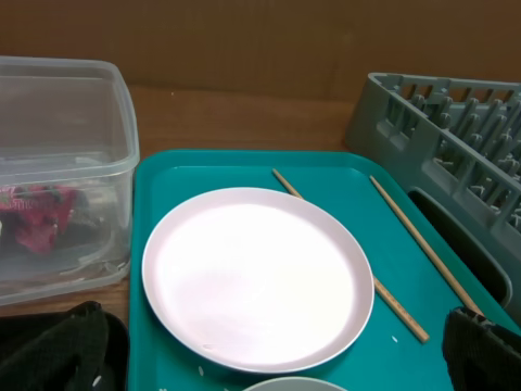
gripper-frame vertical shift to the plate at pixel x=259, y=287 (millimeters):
119 down
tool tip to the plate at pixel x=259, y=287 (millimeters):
195
